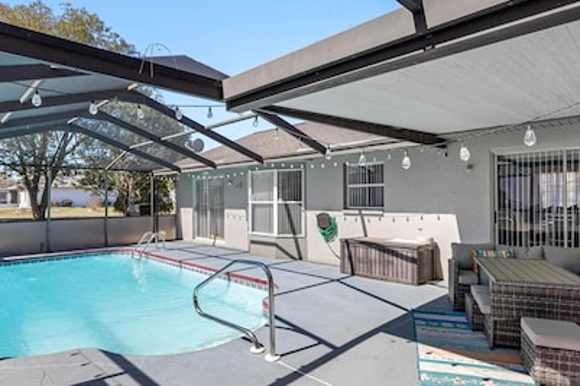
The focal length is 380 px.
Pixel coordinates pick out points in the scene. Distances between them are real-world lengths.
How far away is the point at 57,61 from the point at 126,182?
1339 cm

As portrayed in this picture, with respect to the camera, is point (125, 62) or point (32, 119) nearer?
point (125, 62)

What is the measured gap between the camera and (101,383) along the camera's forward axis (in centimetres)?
353

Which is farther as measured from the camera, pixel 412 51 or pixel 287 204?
pixel 287 204

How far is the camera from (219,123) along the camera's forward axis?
28.2 feet

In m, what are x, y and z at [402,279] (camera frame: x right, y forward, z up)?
(2.28, 7.61, -1.75)

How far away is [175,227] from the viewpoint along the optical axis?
1596cm

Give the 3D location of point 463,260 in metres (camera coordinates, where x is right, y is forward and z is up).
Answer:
(2.90, 6.26, -1.13)

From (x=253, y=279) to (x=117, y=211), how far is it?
10353 mm

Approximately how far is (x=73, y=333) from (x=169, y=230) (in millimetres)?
9768

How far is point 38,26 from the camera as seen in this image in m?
15.1

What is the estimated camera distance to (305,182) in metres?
10.6

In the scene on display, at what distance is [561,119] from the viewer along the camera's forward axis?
5.99 m

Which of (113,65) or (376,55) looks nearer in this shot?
(376,55)

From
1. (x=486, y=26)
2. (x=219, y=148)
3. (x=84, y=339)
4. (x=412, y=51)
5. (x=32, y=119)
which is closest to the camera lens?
(x=486, y=26)

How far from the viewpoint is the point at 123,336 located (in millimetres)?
6112

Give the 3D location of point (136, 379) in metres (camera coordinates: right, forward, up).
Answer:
(-1.44, 3.62, -1.76)

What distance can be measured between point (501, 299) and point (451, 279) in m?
2.02

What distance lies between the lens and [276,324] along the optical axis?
5294 mm

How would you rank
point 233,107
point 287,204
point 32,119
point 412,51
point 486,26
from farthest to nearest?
point 287,204 > point 32,119 > point 233,107 > point 412,51 > point 486,26

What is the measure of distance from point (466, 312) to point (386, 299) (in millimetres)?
1342

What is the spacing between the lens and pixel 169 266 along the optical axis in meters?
10.9

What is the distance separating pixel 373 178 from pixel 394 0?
261 inches
